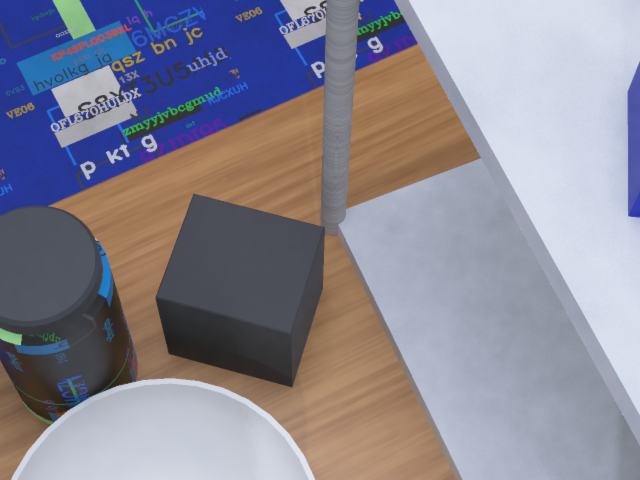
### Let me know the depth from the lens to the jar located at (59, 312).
Roughly 64.1 cm.

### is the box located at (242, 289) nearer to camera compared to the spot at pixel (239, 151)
Yes.

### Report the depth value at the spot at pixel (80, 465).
Roughly 74.3 cm.

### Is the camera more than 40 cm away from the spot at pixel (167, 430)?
Yes.

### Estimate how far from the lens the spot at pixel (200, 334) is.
Roughly 75.0 cm.

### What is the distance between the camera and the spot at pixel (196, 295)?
Roughly 72.0 cm.

